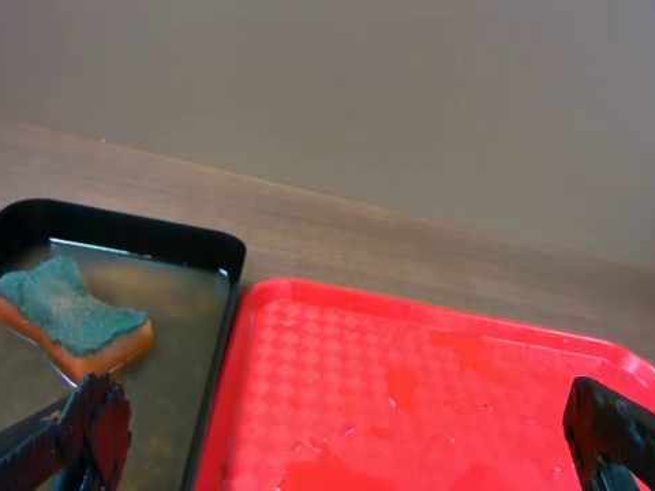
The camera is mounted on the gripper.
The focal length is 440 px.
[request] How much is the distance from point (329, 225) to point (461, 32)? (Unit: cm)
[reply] 27.4 cm
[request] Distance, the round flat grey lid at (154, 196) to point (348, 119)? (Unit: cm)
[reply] not in frame
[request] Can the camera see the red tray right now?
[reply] yes
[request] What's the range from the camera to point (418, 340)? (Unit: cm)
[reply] 38.5 cm
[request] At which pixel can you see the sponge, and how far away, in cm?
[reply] (74, 317), 27.9 cm
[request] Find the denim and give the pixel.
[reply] no denim in this image
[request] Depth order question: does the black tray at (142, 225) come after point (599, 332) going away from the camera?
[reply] no
